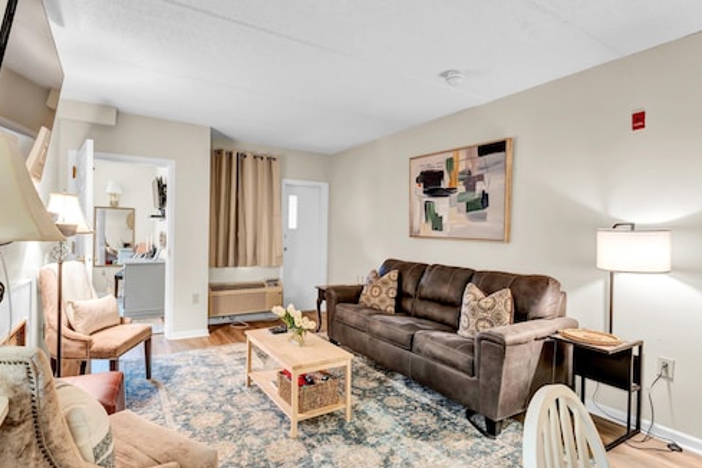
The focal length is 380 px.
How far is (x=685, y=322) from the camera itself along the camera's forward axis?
239cm

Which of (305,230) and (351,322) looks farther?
(305,230)

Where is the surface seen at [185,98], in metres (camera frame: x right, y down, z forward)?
(-1.53, -1.25, 3.40)

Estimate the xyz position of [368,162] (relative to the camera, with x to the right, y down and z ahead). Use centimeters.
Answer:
(21, -95, 507)

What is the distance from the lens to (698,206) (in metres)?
2.35

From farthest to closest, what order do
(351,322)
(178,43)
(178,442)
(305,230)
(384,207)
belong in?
(305,230) > (384,207) > (351,322) > (178,43) > (178,442)

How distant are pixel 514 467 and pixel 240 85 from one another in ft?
10.6

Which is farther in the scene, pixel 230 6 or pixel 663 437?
pixel 663 437

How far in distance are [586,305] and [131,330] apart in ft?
11.1

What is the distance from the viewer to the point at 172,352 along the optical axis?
3658 millimetres

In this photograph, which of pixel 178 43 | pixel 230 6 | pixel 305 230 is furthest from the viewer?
pixel 305 230

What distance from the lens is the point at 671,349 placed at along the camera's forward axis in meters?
2.45

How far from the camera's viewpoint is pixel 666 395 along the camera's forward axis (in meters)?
2.45

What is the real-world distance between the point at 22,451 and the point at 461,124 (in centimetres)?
385

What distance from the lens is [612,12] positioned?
7.07ft

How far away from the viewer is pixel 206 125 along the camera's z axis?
14.0ft

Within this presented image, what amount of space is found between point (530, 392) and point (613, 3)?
7.47ft

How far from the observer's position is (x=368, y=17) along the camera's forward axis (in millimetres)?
2172

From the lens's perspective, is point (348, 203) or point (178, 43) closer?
point (178, 43)

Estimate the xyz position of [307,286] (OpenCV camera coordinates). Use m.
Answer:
(-0.69, 0.81, 5.84)

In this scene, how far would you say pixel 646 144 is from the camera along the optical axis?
2579mm

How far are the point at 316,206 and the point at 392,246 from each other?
175 cm

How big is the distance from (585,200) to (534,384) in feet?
4.50
